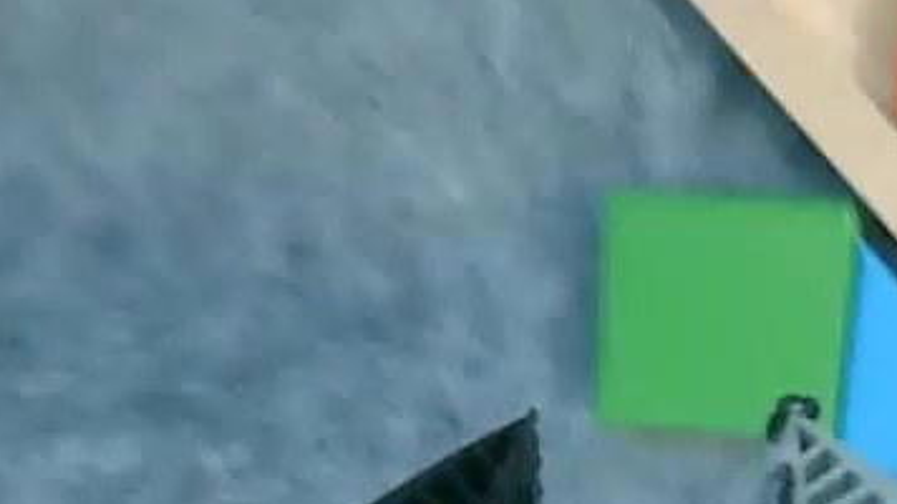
Where would you grab the green square, its left or right side, to pull it in toward the middle of the image? left
Where would the green square land, top or bottom, once the image is given a quarter-turn counterclockwise? top
